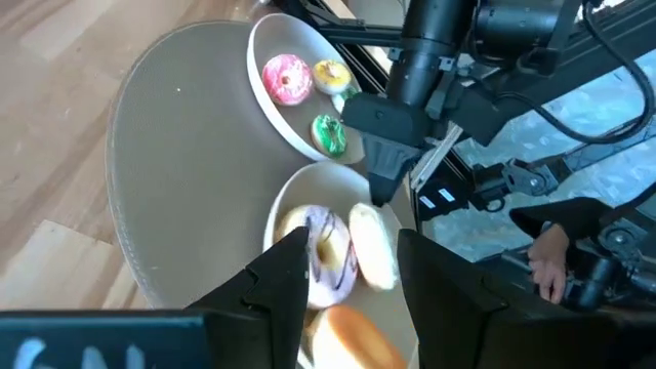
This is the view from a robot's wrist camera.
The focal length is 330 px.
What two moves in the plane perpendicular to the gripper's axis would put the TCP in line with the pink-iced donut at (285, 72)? Left 5.9cm, up 5.1cm
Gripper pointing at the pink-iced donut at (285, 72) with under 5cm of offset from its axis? Nope
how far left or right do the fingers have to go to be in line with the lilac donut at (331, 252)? Left 1.0cm
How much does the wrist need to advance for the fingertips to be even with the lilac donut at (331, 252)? 14.6cm
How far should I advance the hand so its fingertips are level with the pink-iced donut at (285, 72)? 27.8cm
